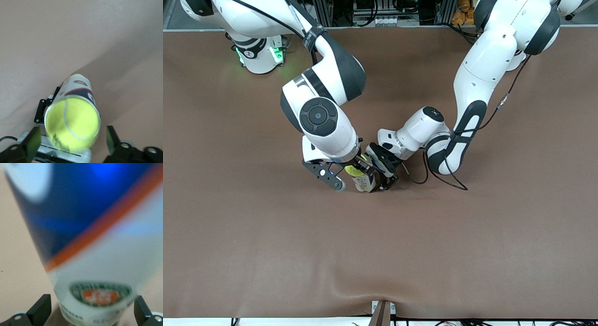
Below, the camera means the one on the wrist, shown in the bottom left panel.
**Question:** how far is the hand from the can at <104, 236> at the finger tips
Answer in m.
**Answer:** 0.098 metres.

